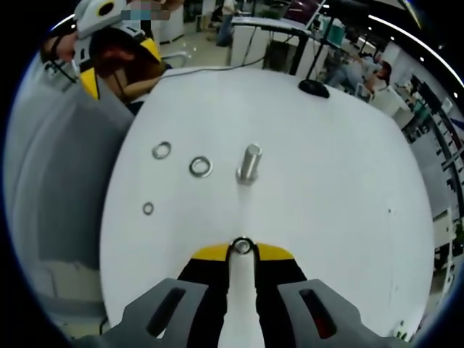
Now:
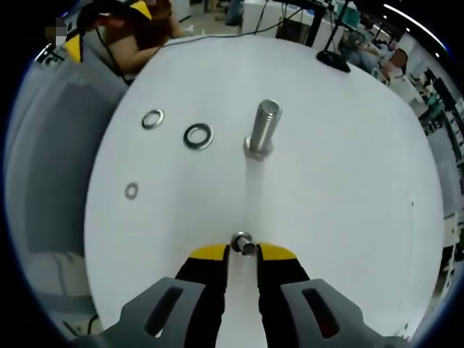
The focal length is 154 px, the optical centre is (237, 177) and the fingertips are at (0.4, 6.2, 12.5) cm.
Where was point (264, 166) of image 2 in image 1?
[252, 189]
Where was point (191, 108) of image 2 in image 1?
[192, 139]
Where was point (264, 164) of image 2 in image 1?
[252, 188]
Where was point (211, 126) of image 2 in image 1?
[210, 159]
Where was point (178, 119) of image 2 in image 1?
[184, 151]
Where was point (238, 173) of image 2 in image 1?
[232, 195]
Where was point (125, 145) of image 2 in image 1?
[138, 171]
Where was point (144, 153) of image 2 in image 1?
[157, 179]
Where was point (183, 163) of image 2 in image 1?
[188, 188]
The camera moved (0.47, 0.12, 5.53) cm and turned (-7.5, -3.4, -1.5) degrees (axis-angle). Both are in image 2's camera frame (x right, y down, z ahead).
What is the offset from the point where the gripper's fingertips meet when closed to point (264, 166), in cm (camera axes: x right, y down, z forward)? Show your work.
In image 1: (252, 189)
Lens distortion: small
Without the rotation = (252, 189) rotated by (7.5, 3.4, 1.5) degrees = (261, 169)
Disparity in x = 261 - 264 = -3 px, too small to triangulate
Depth ≈ 16.4 cm
Right of the camera = (x - centre x) × depth / focal length = (264 - 237) × 16.4 / 154 = 2.9 cm
Down from the camera = (y - centre y) × depth / focal length = (166 - 177) × 16.4 / 154 = -1.2 cm
Offset = (right, down, depth) - fingertips = (2.9, -1.2, 16.4) - (0.4, 6.2, 12.5) = (2.5, -7.4, 3.9) cm
Between the fingers? no
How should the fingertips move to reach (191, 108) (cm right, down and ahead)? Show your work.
In image 1: (192, 139)
Lens distortion: too large to triangulate
Depth ≈ 18.8 cm
Right of the camera ≈ -6.2 cm
Down from the camera ≈ -9.4 cm
Offset = (right, down, depth) - fingertips = (-6.2, -9.4, 18.8) - (0.4, 6.2, 12.5) = (-6.6, -15.6, 6.3) cm
Between the fingers? no
